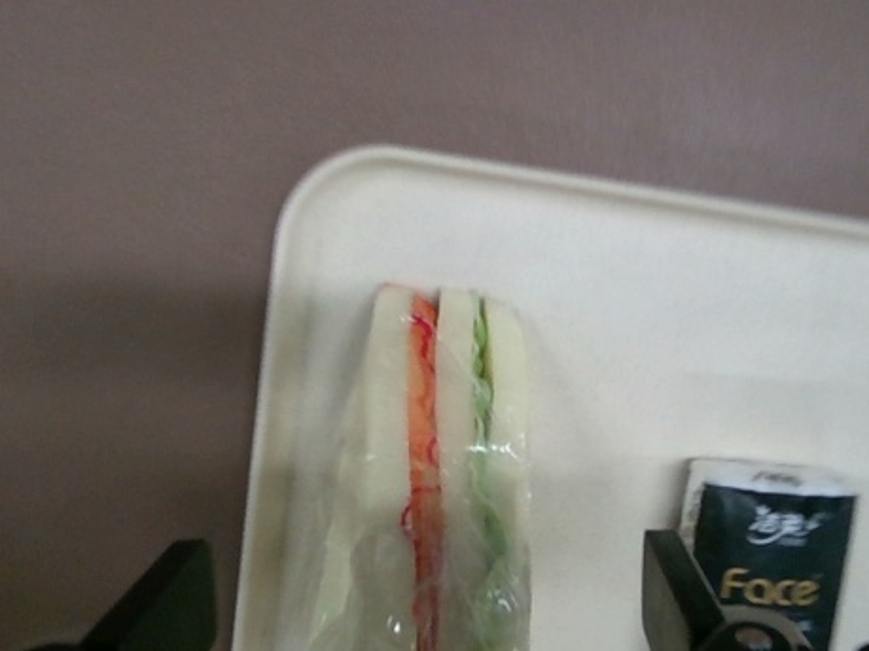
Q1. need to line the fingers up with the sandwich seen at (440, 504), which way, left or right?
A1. The answer is left.

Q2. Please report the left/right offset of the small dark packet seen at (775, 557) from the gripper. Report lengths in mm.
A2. Maybe 93 mm to the right.

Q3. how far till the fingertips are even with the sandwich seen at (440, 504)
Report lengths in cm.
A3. 4.1 cm ahead.

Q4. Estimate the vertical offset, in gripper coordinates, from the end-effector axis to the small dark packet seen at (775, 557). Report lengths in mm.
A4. Go 46 mm down.

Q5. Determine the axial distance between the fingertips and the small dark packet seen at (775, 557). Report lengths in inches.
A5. Roughly 3.0 in ahead of the tips.

